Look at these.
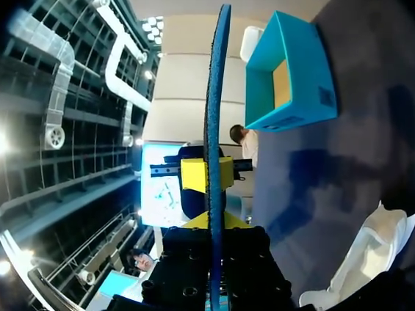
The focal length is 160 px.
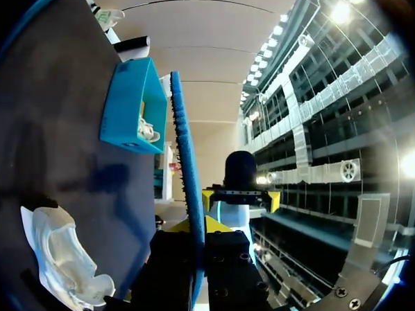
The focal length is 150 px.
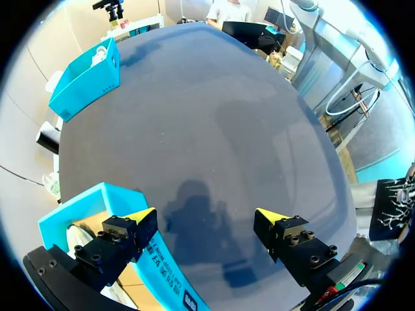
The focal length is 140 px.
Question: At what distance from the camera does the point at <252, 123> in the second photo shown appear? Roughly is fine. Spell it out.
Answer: seven hundred seventy-three centimetres

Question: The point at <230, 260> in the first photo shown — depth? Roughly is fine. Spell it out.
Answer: six centimetres

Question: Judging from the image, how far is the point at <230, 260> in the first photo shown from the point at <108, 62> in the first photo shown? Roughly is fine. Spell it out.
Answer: four hundred ninety-three centimetres

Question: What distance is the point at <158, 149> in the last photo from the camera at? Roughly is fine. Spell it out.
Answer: thirty-two centimetres

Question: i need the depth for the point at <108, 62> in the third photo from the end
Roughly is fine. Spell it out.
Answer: three hundred nine centimetres

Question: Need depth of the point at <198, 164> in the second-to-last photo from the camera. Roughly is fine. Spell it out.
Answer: two hundred fifty-three centimetres

